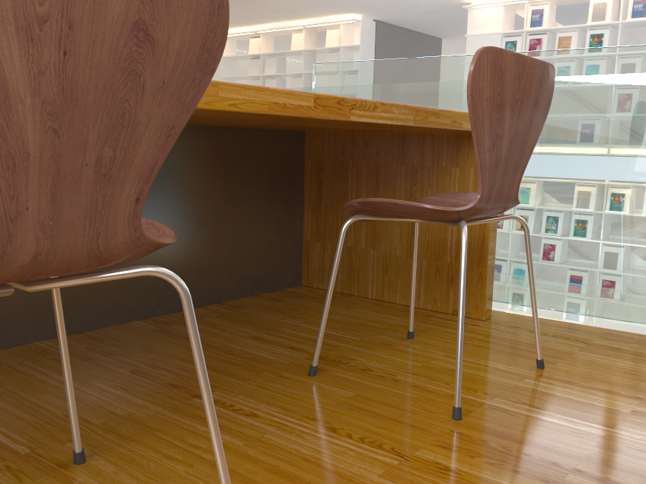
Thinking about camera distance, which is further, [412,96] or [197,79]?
[412,96]

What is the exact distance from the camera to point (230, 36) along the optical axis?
36.4 ft

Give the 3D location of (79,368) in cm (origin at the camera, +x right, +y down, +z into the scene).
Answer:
(-54, 28, 151)

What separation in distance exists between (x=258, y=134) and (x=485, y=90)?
111 centimetres

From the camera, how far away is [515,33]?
806cm

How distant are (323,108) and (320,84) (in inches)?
44.5

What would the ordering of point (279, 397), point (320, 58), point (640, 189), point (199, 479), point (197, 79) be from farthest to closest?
1. point (320, 58)
2. point (640, 189)
3. point (279, 397)
4. point (199, 479)
5. point (197, 79)

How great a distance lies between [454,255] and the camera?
81.0 inches

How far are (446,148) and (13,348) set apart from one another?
1.31 meters

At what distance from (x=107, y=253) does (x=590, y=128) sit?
5.23 feet

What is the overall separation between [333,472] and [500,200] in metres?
0.67

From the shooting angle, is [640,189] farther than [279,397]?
Yes

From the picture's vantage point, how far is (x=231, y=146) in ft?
6.99

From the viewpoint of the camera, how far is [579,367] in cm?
159

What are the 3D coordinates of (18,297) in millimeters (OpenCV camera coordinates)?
(-738, 134, 1651)

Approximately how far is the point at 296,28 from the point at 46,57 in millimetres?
10003

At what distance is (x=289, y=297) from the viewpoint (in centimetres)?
226

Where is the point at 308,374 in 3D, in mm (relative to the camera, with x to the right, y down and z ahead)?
(-31, 294, 1494)

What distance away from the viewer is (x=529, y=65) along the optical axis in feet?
4.37

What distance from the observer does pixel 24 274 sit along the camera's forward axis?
2.12 feet

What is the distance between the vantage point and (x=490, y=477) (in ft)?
3.42

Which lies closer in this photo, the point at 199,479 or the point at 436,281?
the point at 199,479

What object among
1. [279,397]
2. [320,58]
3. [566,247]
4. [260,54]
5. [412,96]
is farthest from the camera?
[320,58]
